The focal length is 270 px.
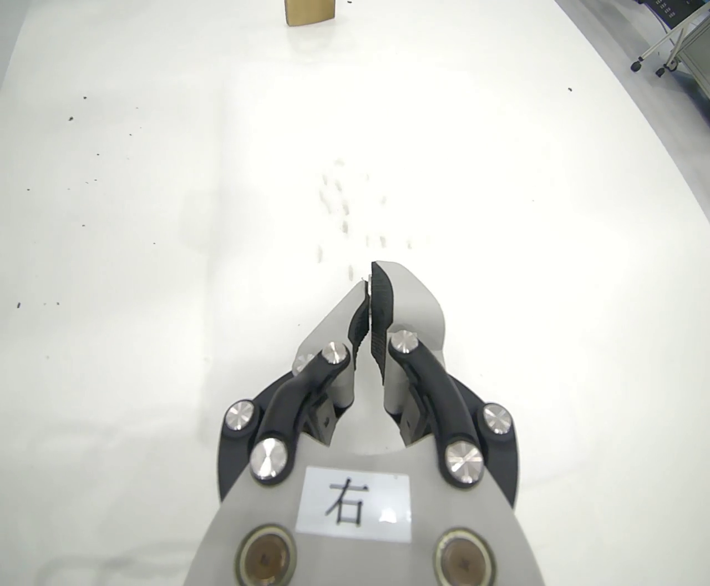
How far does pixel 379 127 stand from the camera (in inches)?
7.52

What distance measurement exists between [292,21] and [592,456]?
38.3cm

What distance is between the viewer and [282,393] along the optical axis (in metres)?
0.074

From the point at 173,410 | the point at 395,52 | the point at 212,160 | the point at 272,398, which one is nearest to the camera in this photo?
the point at 272,398

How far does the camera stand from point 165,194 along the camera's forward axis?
15.4cm

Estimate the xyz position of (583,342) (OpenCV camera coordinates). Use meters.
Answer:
(0.138, 0.039, 0.168)

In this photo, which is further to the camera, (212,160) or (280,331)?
(212,160)

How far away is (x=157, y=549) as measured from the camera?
0.107m

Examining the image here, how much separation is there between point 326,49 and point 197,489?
1.009 feet

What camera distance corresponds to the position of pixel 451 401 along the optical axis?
7.0cm

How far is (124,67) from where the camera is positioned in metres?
0.178

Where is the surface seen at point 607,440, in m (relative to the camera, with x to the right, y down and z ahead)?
(0.143, 0.095, 0.152)

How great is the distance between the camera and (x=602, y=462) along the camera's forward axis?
0.148 m

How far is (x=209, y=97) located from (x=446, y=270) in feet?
0.676

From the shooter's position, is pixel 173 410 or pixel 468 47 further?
pixel 468 47

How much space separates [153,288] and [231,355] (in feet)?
0.192

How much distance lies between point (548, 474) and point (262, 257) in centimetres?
20.0

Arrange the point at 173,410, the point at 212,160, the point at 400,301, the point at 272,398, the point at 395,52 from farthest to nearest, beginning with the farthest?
the point at 395,52 > the point at 212,160 > the point at 173,410 > the point at 400,301 > the point at 272,398

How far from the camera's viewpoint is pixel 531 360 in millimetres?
158

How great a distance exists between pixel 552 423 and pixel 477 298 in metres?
0.082

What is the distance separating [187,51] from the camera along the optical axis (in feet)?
0.622

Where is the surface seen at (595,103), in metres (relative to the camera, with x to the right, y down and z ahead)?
(0.224, -0.177, 0.249)

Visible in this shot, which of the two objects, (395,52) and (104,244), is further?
(395,52)
